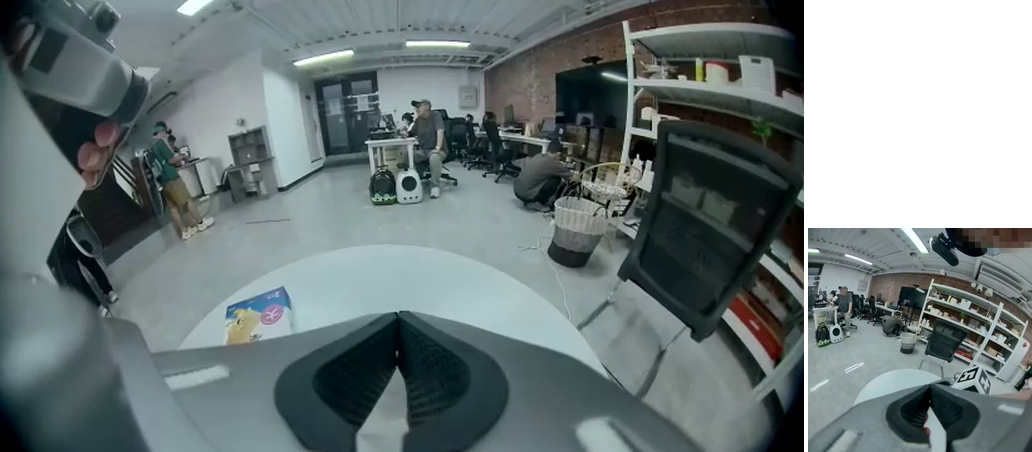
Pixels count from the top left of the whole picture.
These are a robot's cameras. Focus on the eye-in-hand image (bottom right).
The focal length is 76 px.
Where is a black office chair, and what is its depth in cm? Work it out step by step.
Position in the image: (943, 342)
Endpoints: (928, 339), (954, 353)
Size in pixels = √((954 − 928)² + (353 − 339)²) = 30 px
Physical size ≈ 43.8 cm
Depth = focal length × physical size ÷ size in pixels = 76 × 43.8 ÷ 30 = 111.0 cm
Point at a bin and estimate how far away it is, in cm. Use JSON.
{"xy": [908, 342], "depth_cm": 155.5}
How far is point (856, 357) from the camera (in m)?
1.04
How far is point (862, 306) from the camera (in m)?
2.40
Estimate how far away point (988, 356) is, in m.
2.11
